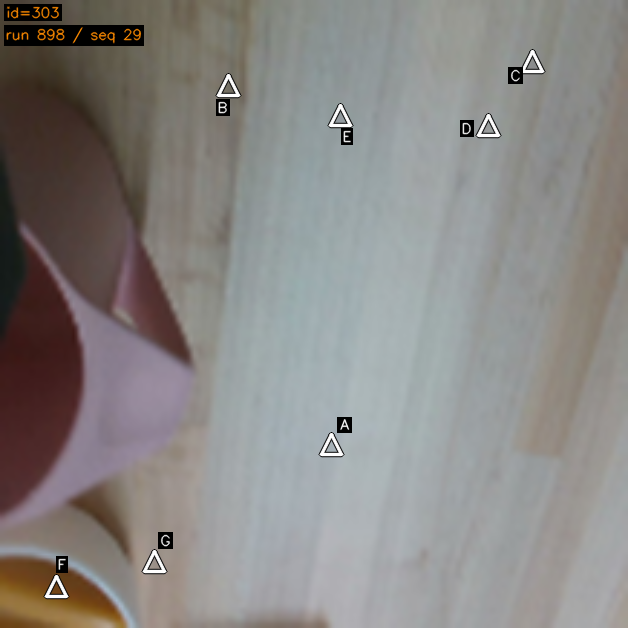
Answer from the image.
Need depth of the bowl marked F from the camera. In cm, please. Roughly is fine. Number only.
29
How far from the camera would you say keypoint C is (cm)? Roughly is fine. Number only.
27
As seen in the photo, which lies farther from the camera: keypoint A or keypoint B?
keypoint A
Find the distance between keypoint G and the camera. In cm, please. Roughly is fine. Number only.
33
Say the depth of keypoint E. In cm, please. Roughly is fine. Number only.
27
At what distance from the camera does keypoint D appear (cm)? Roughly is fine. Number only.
28
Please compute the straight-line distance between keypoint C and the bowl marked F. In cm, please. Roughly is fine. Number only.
28
